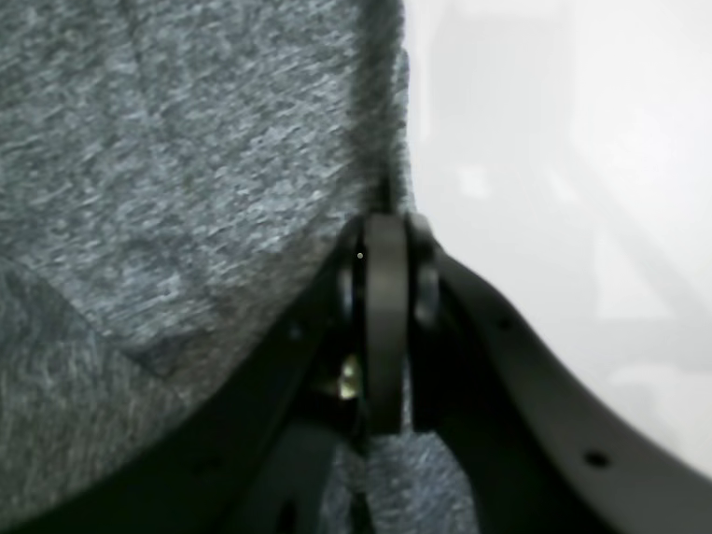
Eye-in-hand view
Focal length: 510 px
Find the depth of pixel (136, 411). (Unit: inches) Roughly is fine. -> ~5 inches
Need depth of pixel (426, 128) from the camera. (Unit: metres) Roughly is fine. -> ~0.13 metres
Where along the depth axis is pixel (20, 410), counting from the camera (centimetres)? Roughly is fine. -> ~12 centimetres
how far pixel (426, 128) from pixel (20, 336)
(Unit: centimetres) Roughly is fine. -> ~11 centimetres
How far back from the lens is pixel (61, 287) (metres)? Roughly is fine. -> ~0.12 metres
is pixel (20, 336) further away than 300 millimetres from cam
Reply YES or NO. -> NO
